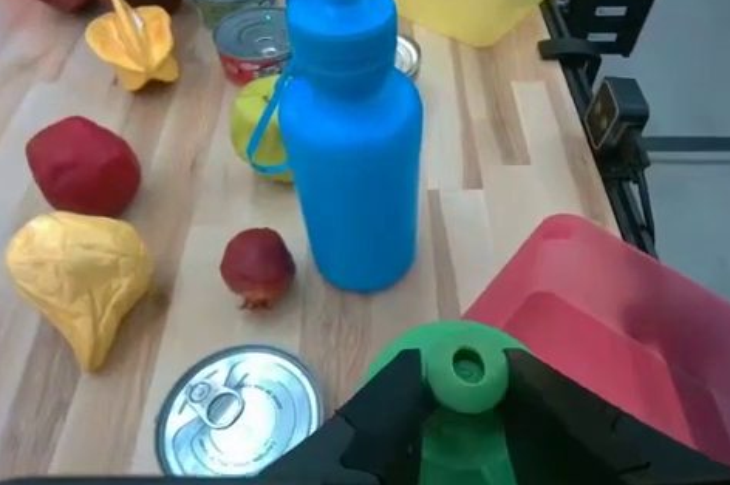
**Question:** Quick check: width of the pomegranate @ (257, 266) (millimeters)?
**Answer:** Maybe 42 mm.

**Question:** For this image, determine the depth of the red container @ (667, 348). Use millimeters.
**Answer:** About 314 mm.

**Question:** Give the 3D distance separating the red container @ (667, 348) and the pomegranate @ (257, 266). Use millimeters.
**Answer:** Straight line: 261 mm.

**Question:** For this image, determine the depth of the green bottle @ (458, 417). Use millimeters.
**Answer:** The camera is 102 mm from the green bottle @ (458, 417).

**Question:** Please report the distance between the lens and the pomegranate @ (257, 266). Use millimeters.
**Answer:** That's 308 mm.

